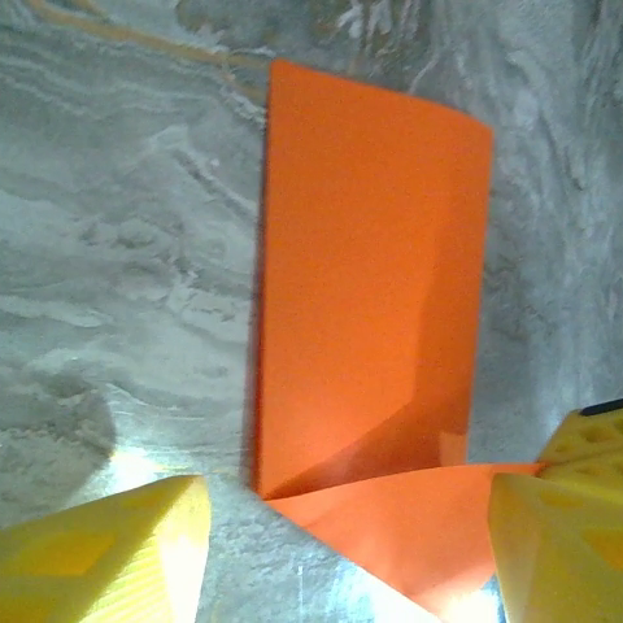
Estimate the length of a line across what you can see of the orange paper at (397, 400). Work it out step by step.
True size: about 16.4 cm
Edge pixels: (391, 584), (407, 96)
Apparent size = sqrt((407 - 391)^2 + (584 - 96)^2) = 488 px
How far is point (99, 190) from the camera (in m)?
0.085
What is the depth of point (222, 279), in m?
0.108
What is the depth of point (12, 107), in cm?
7.3
